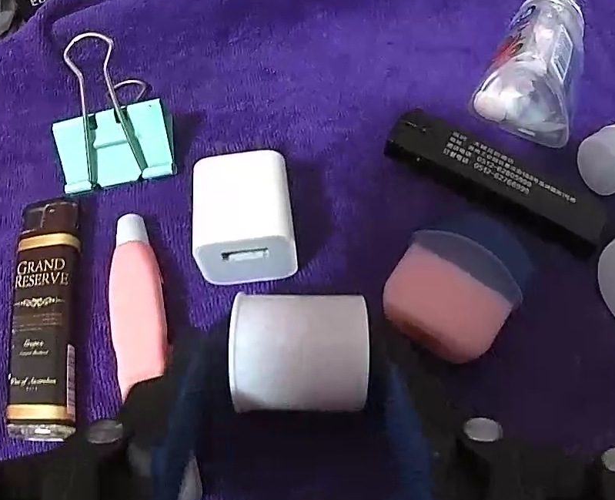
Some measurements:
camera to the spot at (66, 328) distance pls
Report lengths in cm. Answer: Its depth is about 12.4 cm.
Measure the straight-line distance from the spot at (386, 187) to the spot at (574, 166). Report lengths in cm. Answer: Around 7.6 cm, point to point.
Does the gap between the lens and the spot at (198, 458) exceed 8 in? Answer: no
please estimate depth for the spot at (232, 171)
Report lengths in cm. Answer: I'd say 12.6 cm.
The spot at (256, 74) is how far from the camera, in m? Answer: About 0.179 m.
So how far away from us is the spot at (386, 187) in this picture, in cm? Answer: Somewhere near 15.3 cm.
